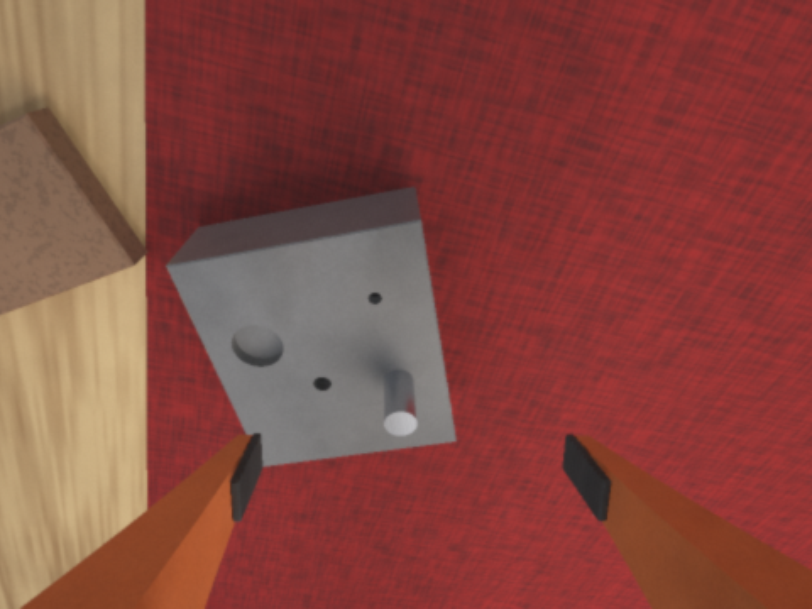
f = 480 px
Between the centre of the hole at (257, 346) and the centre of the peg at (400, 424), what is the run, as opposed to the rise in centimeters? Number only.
5
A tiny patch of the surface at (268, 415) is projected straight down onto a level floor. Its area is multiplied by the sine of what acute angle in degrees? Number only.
90
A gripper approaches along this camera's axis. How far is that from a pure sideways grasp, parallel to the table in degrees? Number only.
58
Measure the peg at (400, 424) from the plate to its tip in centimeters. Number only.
2
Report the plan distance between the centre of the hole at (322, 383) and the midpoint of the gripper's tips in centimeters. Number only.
3
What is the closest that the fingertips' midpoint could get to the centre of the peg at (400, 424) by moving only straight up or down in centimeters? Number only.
1
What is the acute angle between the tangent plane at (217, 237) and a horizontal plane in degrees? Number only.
90
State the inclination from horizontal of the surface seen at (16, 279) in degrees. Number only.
0
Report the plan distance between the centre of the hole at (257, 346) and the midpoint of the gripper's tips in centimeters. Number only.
5
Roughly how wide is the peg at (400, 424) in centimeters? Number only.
1
